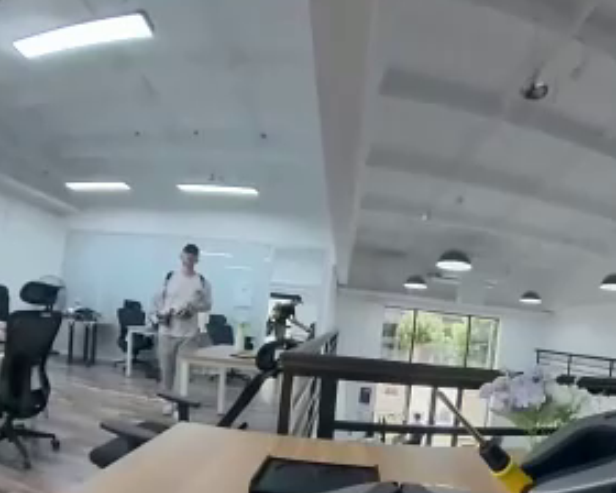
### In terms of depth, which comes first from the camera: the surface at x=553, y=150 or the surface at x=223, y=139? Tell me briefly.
The nearer one is the surface at x=553, y=150.

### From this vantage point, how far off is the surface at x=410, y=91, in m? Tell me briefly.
Estimated at 3.5 metres.

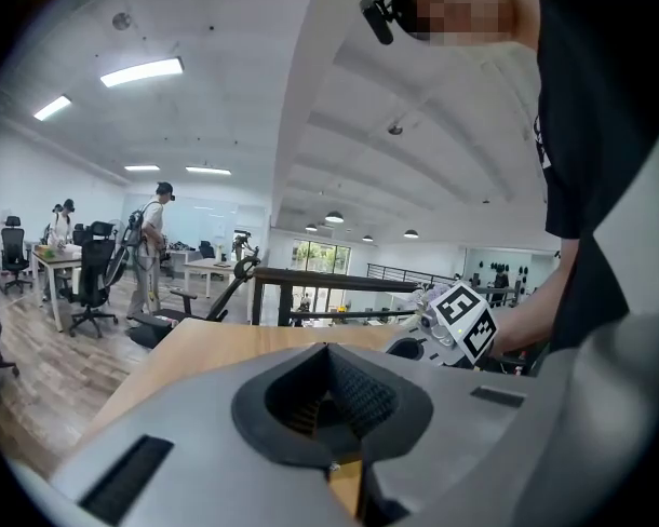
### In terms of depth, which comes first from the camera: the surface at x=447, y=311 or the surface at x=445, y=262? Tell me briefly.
The nearer one is the surface at x=447, y=311.

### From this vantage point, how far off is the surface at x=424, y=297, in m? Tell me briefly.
Estimated at 0.5 metres.

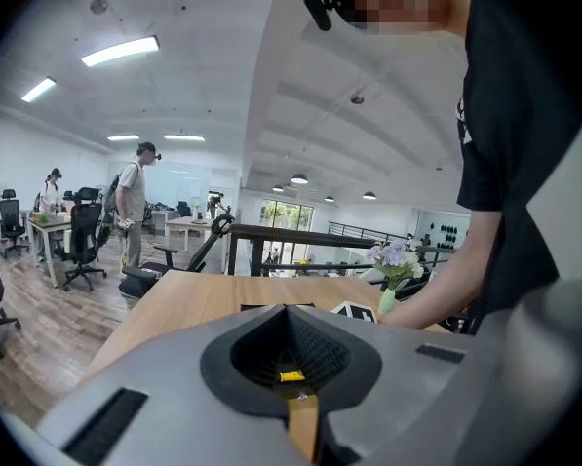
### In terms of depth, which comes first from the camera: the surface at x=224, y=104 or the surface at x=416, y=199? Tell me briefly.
The nearer one is the surface at x=224, y=104.

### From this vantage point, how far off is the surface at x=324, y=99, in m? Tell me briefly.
Estimated at 2.5 metres.

